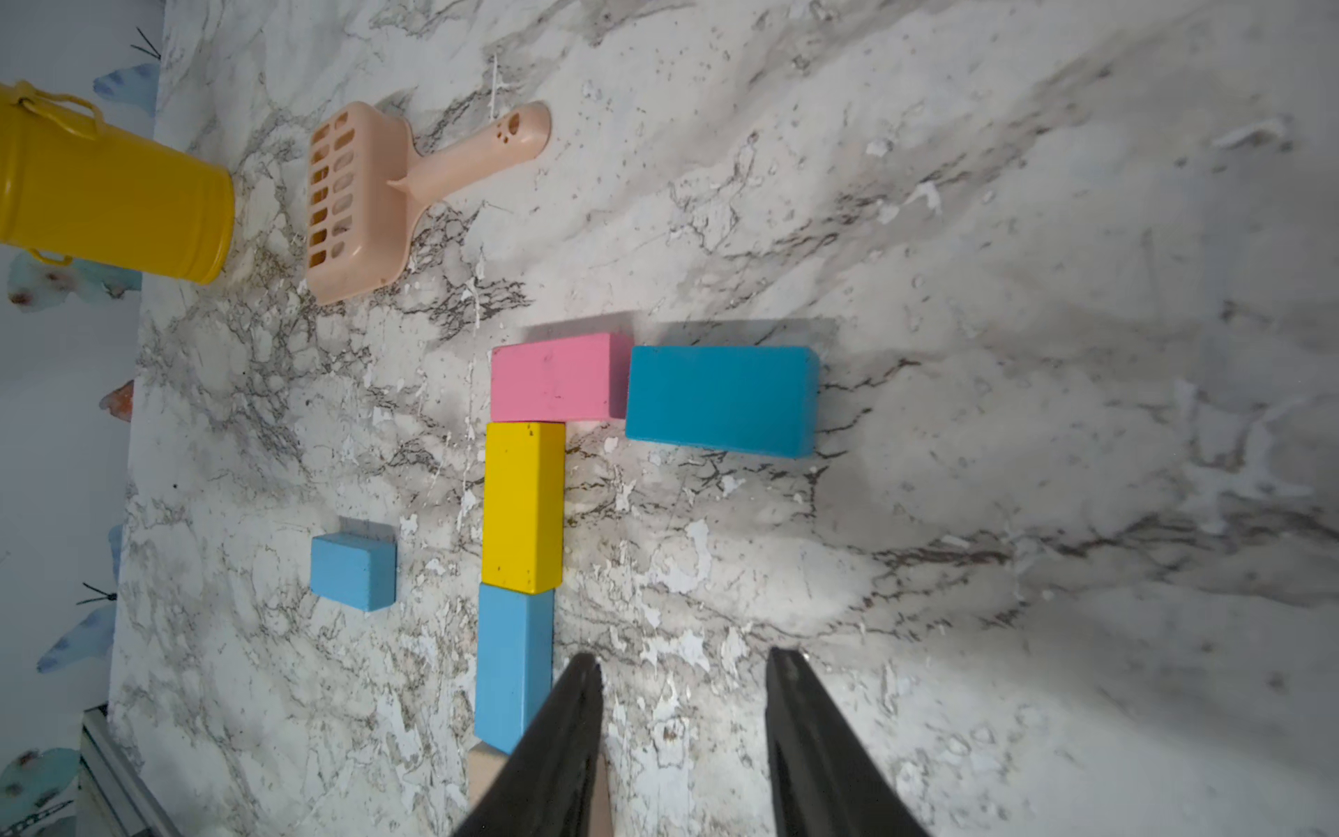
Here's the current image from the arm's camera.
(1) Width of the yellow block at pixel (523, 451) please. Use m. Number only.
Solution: 0.032
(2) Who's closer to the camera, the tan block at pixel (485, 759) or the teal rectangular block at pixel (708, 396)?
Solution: teal rectangular block
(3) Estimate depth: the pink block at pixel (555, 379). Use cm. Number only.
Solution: 17.4
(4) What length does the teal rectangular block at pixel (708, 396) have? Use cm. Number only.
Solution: 5.9
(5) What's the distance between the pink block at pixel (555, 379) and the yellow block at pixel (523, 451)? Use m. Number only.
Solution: 0.030
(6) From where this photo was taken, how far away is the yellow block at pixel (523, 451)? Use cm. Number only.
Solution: 18.1
